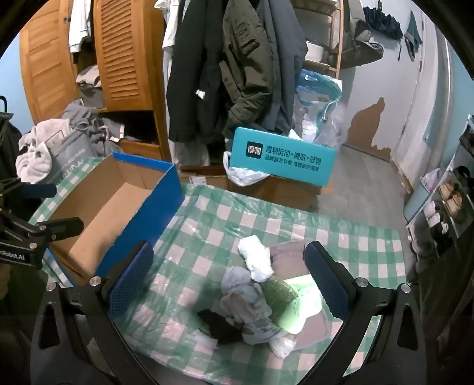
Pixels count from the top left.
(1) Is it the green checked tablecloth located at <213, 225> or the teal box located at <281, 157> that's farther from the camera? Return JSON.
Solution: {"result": "teal box"}
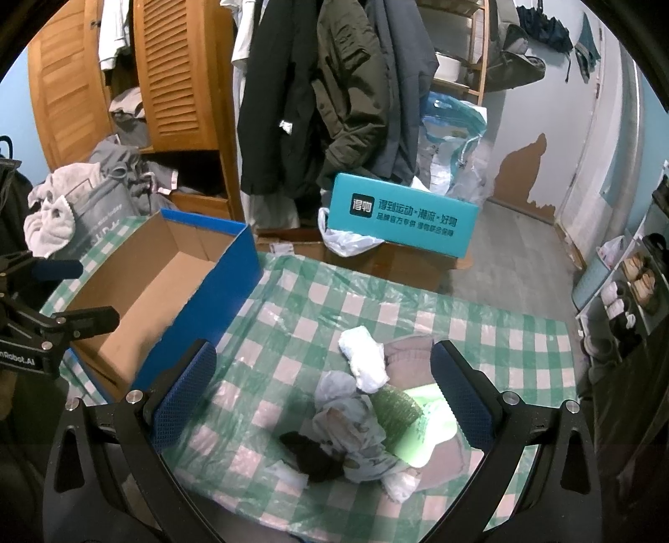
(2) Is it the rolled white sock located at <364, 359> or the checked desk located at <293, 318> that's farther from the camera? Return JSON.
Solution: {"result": "checked desk"}
